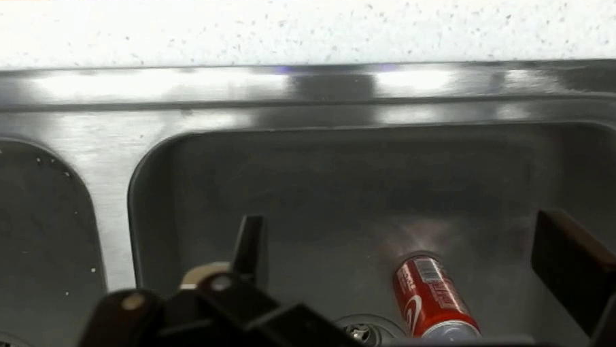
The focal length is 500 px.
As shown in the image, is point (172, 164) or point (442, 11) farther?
point (172, 164)

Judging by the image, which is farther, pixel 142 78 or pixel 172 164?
pixel 172 164

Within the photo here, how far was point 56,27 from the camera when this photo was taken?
11.28 inches

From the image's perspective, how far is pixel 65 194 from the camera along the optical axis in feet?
1.48

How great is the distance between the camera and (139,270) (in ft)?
1.13

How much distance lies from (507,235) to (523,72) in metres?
0.23

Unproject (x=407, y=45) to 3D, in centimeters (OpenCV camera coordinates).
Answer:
(6.0, -7.7, 30.0)

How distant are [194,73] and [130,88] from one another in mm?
40

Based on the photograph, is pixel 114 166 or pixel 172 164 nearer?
pixel 114 166

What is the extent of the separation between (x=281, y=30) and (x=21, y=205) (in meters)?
0.31

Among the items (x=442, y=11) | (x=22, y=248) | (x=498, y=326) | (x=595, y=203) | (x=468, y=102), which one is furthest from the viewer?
(x=498, y=326)

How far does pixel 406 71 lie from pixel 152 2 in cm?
15.4

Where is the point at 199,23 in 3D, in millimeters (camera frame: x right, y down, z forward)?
(-63, -87, 290)

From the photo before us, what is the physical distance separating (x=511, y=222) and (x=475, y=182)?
57mm

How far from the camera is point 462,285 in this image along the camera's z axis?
0.51 metres

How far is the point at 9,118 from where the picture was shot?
0.30 meters

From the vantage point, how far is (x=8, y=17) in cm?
28.3

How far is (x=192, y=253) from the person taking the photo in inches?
17.97

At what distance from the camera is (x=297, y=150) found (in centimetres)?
44.4

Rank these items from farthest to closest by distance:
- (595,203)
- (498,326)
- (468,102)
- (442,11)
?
(498,326) > (595,203) > (468,102) > (442,11)

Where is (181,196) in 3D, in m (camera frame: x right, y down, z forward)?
(-0.110, 0.020, 0.433)

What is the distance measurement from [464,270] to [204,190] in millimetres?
268

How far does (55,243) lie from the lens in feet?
1.53
